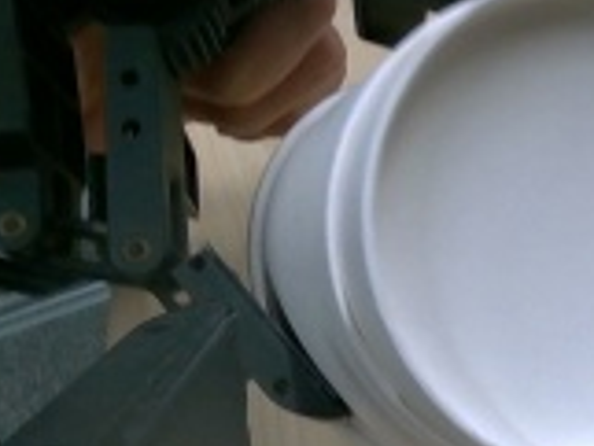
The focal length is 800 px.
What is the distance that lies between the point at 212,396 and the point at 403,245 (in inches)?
1.02

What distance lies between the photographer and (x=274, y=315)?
0.151m

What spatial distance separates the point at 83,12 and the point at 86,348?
1201mm

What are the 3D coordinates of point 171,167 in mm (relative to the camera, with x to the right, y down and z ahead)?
(-22, -10, 158)

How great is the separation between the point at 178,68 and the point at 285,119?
60 millimetres

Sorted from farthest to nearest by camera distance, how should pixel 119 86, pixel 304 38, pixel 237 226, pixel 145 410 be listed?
pixel 237 226 > pixel 304 38 > pixel 119 86 > pixel 145 410

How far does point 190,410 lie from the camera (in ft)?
0.270

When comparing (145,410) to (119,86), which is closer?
(145,410)

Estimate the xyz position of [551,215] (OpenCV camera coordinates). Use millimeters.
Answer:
(30, -1, 91)

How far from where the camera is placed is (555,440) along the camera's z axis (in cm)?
8.4

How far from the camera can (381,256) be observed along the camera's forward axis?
0.087 meters

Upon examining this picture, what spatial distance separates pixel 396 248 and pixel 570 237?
0.83 inches

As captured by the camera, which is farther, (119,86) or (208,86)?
(208,86)

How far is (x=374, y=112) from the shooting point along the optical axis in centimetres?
8.8

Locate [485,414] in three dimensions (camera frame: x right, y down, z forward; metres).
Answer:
(0.020, 0.021, 0.084)

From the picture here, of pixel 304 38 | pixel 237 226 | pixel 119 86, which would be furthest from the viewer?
pixel 237 226

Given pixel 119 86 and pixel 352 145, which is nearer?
pixel 352 145

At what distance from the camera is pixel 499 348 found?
0.088m

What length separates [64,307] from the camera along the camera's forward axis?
4.685 feet

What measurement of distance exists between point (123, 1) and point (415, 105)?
9.3 cm

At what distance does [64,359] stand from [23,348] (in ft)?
0.266

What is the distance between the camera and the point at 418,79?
8.8cm

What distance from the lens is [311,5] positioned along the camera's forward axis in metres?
0.195
